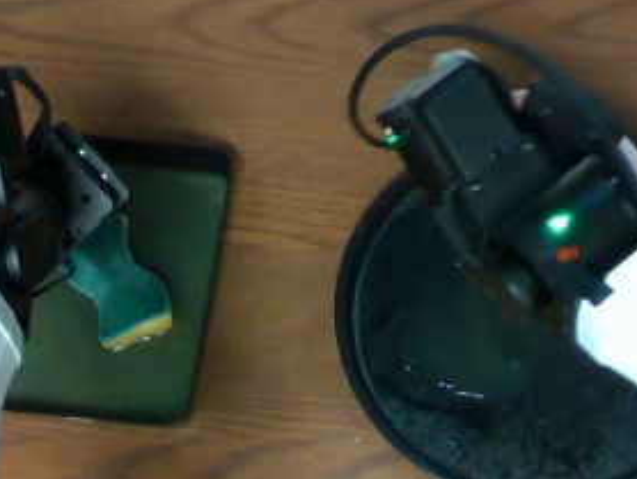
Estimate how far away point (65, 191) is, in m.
0.702
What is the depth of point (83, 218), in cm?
70.8
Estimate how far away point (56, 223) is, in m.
0.662
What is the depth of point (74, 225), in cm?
70.9
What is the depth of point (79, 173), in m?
0.700
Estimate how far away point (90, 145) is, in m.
0.716
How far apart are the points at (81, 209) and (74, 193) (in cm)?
1.2
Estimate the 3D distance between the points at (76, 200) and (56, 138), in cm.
4.3
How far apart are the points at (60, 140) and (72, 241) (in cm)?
6.8
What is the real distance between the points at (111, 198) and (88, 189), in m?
0.016
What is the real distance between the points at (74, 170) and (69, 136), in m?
0.034
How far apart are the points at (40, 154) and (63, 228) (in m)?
0.056
